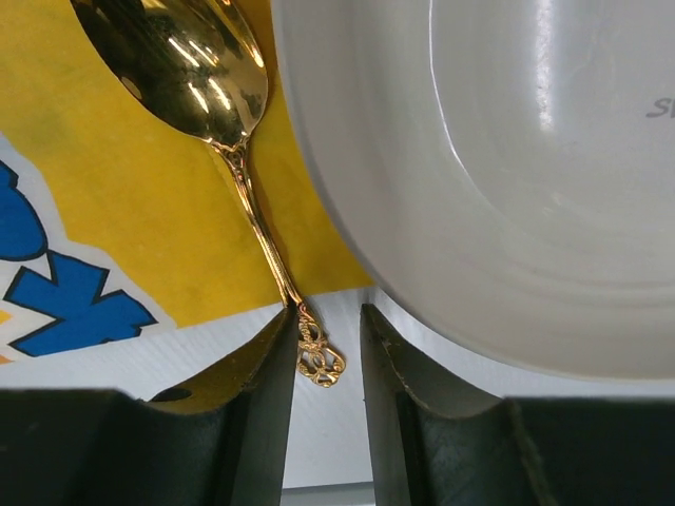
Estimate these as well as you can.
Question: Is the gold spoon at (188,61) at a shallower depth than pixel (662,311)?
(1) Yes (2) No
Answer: 1

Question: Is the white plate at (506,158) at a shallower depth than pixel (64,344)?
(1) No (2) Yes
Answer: 2

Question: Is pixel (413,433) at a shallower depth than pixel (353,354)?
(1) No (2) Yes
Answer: 2

